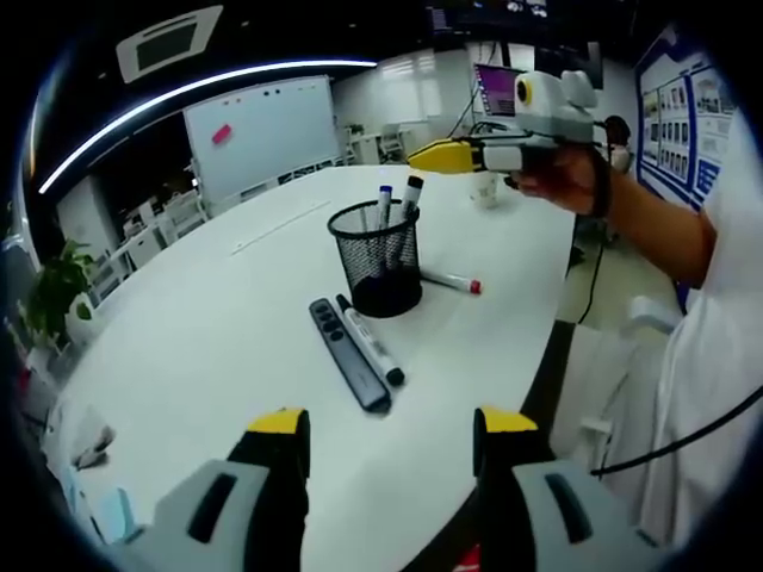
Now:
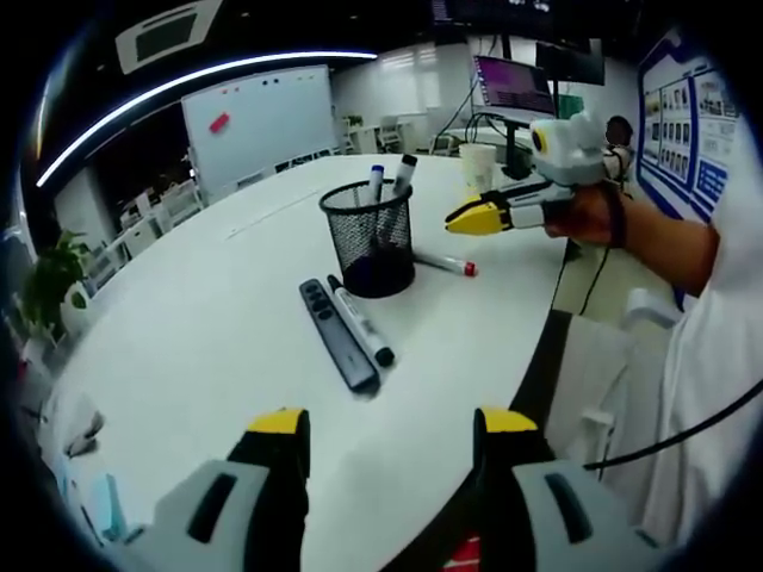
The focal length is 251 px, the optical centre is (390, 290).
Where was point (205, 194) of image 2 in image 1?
[208, 205]
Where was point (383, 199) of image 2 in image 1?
[391, 222]
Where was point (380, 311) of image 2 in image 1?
[390, 332]
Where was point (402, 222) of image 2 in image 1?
[409, 244]
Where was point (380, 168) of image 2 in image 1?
[388, 189]
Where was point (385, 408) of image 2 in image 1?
[396, 426]
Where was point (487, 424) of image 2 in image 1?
on the gripper
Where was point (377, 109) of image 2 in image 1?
[378, 117]
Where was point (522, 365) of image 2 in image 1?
[526, 381]
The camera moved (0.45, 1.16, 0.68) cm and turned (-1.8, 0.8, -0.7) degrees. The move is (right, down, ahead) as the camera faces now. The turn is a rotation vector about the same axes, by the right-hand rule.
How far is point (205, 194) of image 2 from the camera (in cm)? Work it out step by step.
Same point in image 1: (208, 205)
Lens distortion: too large to triangulate
Estimated depth ≈ 96.0 cm
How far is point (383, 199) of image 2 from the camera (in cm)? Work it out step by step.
Same point in image 1: (391, 222)
Lens distortion: small
With the camera's turn undone = (391, 222) rotated by (1.8, -0.8, 0.7) degrees = (388, 213)
Shift in y = 213 - 199 = 14 px
Pixels from centre = 213 - 290 = -77 px
Depth = (focal length × move down - pixels from centre × move ahead) / shift = (251 × 1.16 - (-77) × 0.68) / 14 = (291.16 - (-52.36)) / 14 = 343.52 / 14 = 24.5 cm
